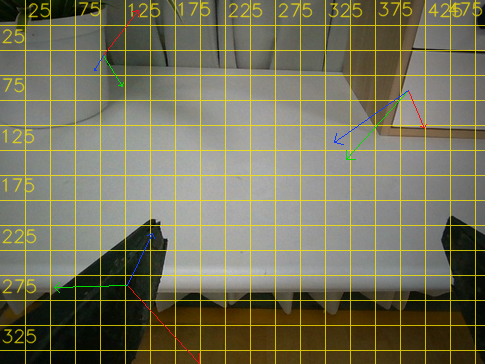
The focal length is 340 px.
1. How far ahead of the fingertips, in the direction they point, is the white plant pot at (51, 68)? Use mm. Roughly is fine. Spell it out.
three hundred twenty-five millimetres
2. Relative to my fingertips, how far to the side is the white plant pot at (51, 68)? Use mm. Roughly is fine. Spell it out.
left two hundred sixty-six millimetres
